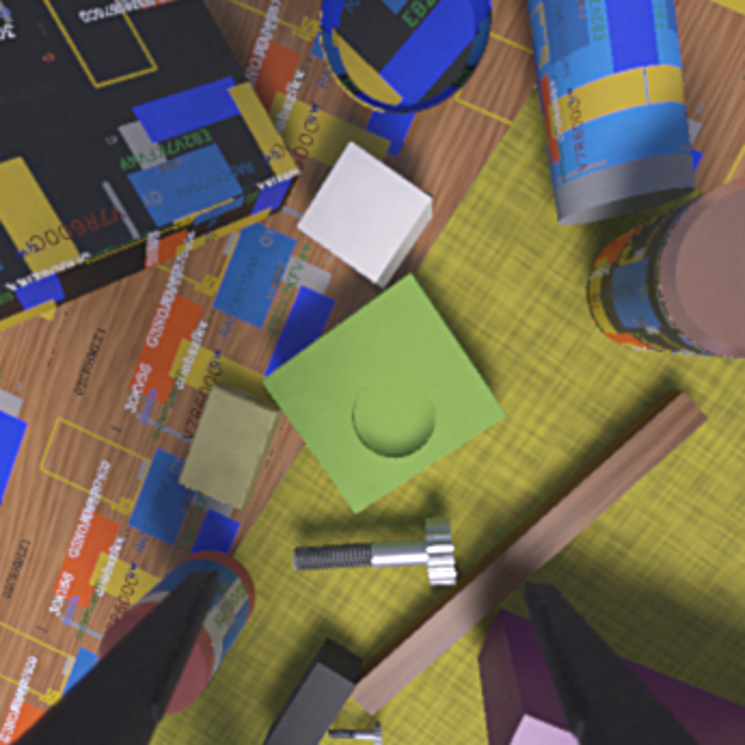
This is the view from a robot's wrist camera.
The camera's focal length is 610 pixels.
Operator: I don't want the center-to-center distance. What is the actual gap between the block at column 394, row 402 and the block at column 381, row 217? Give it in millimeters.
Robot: 6
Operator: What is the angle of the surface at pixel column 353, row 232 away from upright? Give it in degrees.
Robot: 90
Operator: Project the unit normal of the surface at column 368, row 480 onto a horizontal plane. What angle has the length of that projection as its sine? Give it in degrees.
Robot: 0
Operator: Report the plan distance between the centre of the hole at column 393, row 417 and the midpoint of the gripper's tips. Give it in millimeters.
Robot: 11
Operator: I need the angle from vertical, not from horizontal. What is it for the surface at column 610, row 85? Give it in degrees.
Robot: 74
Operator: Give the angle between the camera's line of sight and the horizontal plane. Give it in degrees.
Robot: 83
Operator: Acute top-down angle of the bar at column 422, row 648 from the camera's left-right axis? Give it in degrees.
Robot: 46
